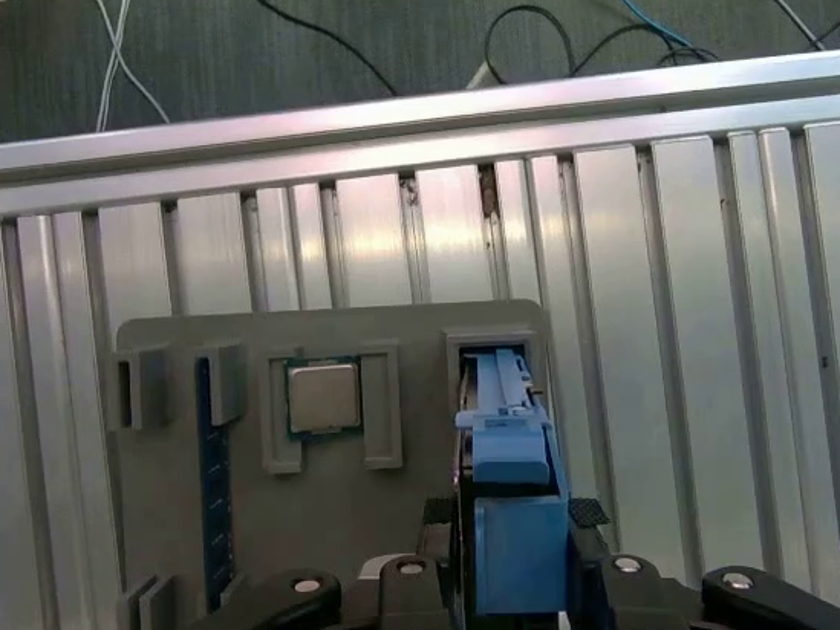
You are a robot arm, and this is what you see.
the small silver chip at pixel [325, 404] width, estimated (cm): 3.2
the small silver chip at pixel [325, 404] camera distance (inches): 11.1
